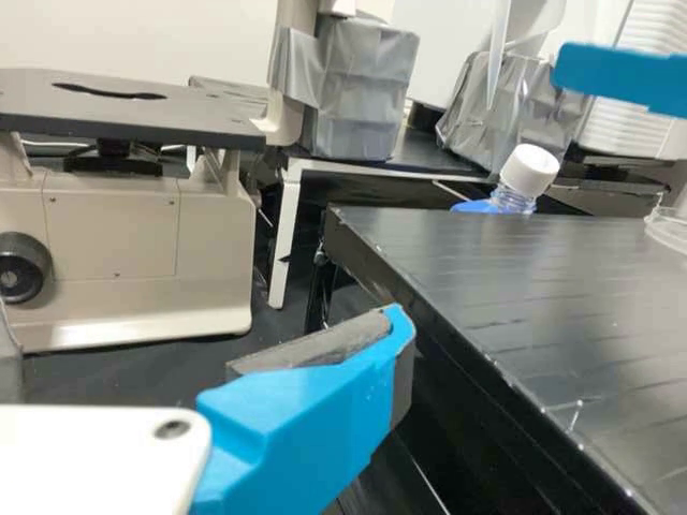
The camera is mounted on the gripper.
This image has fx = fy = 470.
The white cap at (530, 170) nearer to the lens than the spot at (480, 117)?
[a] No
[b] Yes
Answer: b
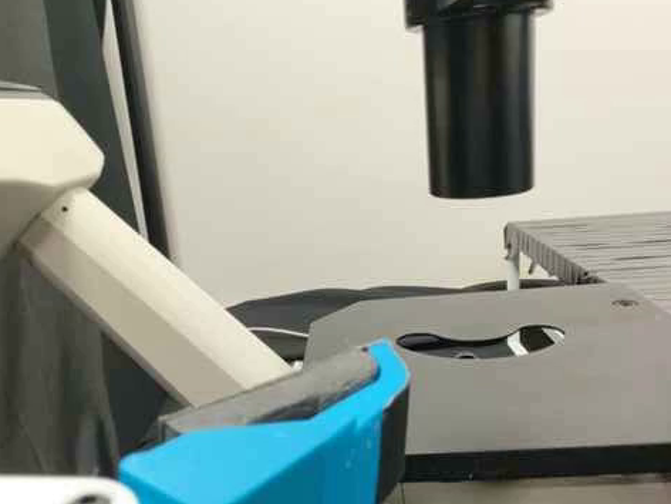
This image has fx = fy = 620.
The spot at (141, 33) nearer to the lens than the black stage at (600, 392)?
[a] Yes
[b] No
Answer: b
